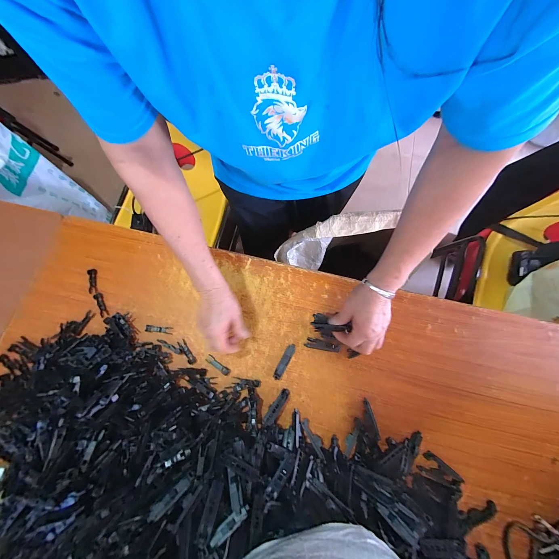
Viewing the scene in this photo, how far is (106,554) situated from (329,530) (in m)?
0.320

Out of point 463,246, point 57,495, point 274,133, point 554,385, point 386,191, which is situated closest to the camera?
point 274,133

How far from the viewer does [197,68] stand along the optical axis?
0.196 meters

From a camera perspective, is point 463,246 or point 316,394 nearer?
point 316,394

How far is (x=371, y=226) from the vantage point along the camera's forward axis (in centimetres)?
58.6

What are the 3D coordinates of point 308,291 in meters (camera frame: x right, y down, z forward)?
(0.064, 0.027, 0.541)

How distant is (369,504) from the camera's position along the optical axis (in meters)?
0.394

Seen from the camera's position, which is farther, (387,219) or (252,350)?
(387,219)

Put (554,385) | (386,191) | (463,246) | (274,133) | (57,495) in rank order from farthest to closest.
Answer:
(386,191) > (463,246) > (554,385) > (57,495) > (274,133)

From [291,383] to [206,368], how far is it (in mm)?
173

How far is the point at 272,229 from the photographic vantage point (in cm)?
65.0

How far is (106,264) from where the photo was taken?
0.552 m

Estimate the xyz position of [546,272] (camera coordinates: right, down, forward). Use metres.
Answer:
(0.715, -0.019, 0.652)

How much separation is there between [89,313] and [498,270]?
1.115 meters

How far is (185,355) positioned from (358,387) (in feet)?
1.173

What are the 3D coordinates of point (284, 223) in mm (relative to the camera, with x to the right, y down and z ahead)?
(15, -149, 649)

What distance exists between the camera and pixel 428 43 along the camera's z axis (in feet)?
0.545

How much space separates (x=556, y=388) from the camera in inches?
19.52

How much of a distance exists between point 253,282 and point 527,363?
60.6 cm

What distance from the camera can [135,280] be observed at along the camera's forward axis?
0.542m

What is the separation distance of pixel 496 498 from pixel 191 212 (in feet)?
2.442

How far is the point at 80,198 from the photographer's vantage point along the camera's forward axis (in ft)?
3.275

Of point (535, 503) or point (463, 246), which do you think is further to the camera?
point (463, 246)
